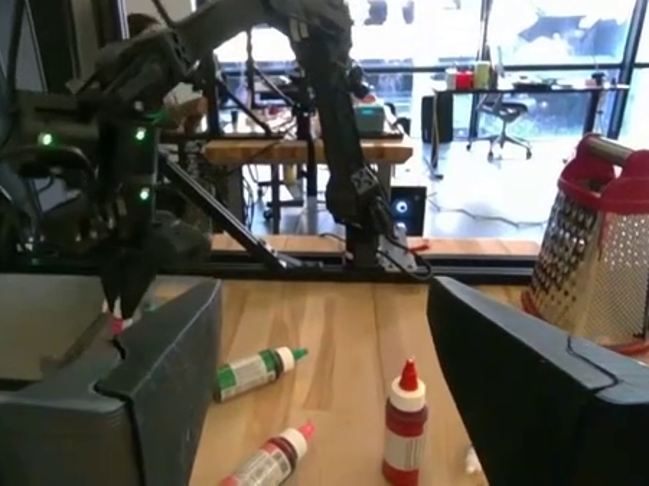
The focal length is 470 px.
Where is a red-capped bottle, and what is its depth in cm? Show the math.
Position in the image: (407, 411)
Edges: (385, 421), (425, 423)
Span in the image = sqrt((425 - 385)^2 + (423 - 421)^2) = 40 px
Actual span ≈ 3.2 cm
Distance from the camera = focal length * actual span / span in the image = 470 * 3.2 / 40 = 37.6 cm
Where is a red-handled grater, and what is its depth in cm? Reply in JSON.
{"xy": [587, 293], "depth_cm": 54.7}
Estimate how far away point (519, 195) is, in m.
3.467
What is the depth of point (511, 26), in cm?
375.9
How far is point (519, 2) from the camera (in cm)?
369.3
